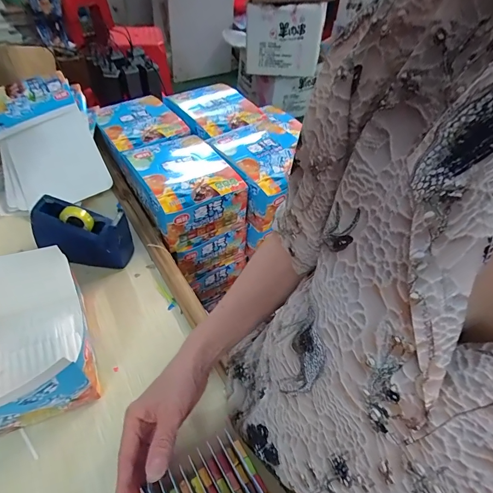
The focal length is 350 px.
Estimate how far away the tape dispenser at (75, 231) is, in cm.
51.0
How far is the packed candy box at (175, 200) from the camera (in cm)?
63.6
